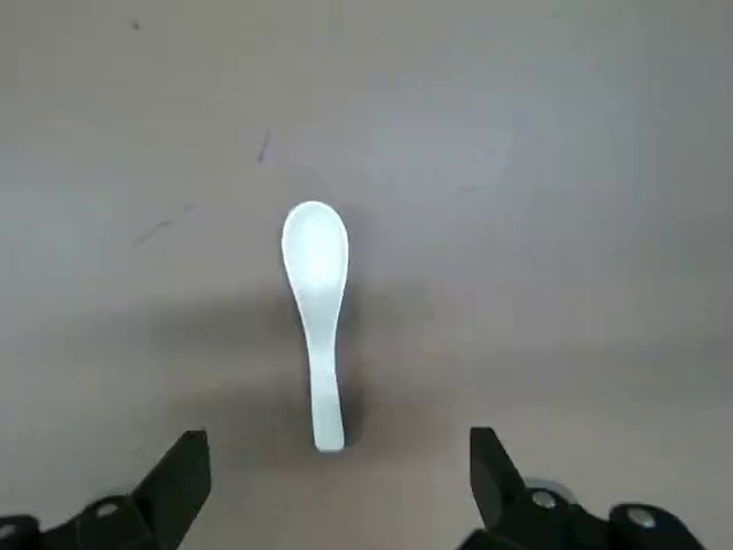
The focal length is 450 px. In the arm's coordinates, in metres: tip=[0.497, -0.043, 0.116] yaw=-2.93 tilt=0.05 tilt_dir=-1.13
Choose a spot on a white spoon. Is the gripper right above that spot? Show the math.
White spoon: pixel (314, 232)
Going straight down, the gripper lands at: (356, 355)
Offset right in the image: about -0.022 m
Offset up in the image: about 0.073 m
Image right, in the arm's axes = (cos(yaw), sin(yaw)) = (cos(-2.93), sin(-2.93)) = (-0.978, -0.210)
Image up, in the arm's axes = (-sin(yaw), cos(yaw)) = (0.210, -0.978)
Move = offset right * image right + offset up * image up = -0.022 * (-0.978, -0.210) + 0.073 * (0.210, -0.978) = (0.037, -0.067) m
Goal = tip + move = (0.497, -0.043) + (0.037, -0.067) = (0.534, -0.110) m
Distance to move = sqrt(0.037^2 + (-0.067)^2) = 0.077 m
Lined up (within 0.02 m)? 0.077 >= 0.02, so no
